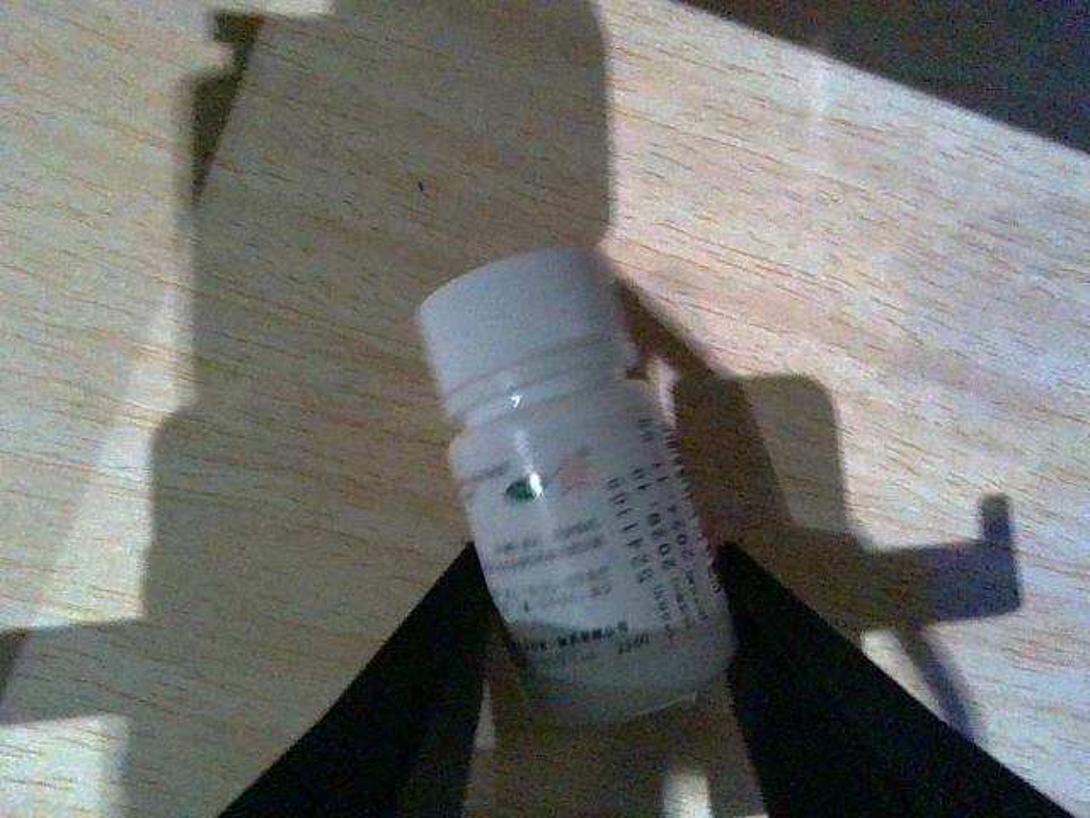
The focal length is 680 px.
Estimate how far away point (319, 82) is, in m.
0.109
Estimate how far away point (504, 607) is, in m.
0.084
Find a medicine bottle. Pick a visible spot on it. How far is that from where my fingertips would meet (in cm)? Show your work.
Where the fingertips would meet: pixel (598, 569), depth ~ 10.0 cm
Medicine bottle: pixel (571, 513), depth ~ 8.0 cm
Ahead = object depth - fingertip depth = 8.0 - 10.0 = -2.0 cm
Right of the fingertips ~ -0.5 cm
Down from the fingertips ~ -1.1 cm
Distance = sqrt(ahead**2 + right**2 + down**2) = sqrt((-2.0)**2 + (-0.5)**2 + (-1.1)**2) = 2.3 cm
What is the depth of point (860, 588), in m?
0.112
